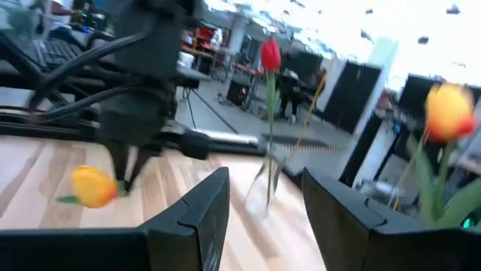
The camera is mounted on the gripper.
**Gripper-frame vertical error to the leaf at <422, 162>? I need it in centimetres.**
down by 3.9

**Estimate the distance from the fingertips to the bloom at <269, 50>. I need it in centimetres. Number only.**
32.6

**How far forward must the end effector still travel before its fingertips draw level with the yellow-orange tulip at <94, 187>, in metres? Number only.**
0.109

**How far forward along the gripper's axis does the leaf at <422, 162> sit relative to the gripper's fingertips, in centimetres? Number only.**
9.3

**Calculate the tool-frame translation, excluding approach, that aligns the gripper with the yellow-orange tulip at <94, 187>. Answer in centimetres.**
left by 15.9; down by 7.5

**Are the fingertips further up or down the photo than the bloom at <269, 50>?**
Down

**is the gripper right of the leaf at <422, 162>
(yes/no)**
No

